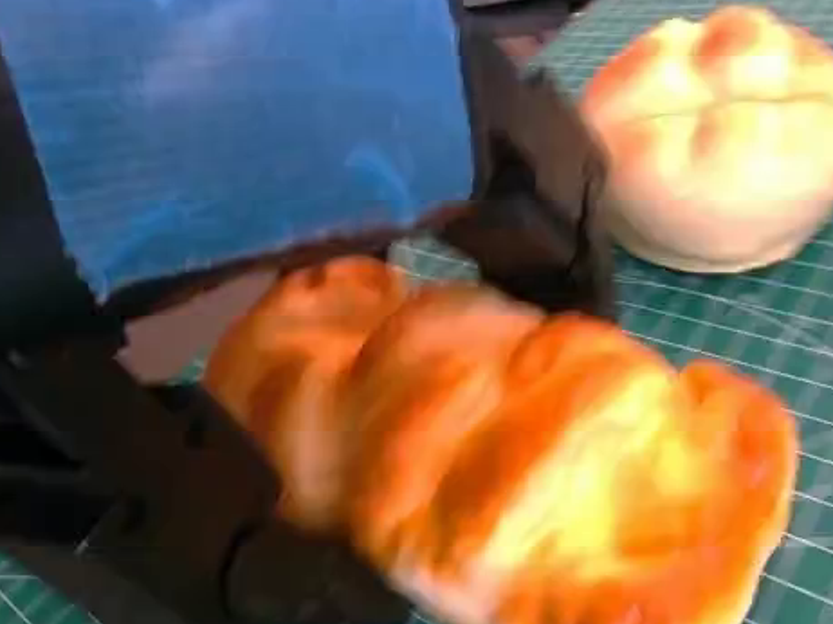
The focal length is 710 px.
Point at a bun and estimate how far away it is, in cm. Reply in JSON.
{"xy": [731, 130], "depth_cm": 16.5}
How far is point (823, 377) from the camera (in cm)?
15.7
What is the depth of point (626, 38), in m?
0.305
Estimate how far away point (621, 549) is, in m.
0.094
